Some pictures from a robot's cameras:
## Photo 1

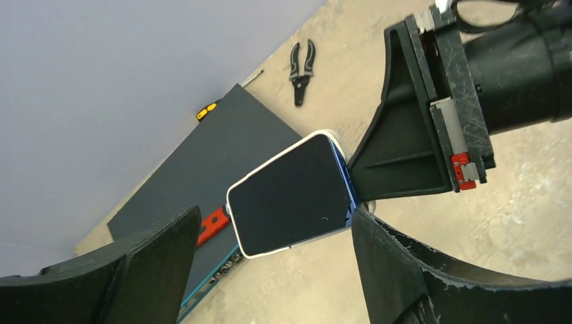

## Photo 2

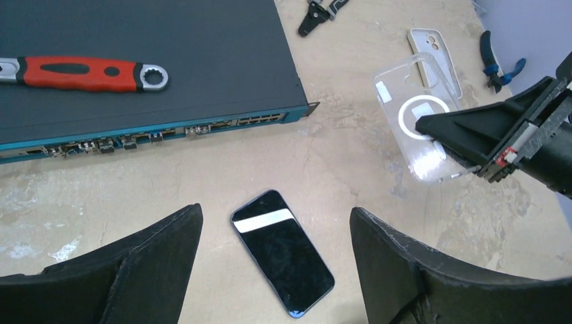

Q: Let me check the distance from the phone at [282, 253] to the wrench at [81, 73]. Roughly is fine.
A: 293 mm
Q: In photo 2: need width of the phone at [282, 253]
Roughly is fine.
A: 69 mm
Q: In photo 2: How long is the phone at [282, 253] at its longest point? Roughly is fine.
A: 147 mm
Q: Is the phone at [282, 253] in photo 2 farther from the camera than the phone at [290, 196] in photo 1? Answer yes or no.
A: yes
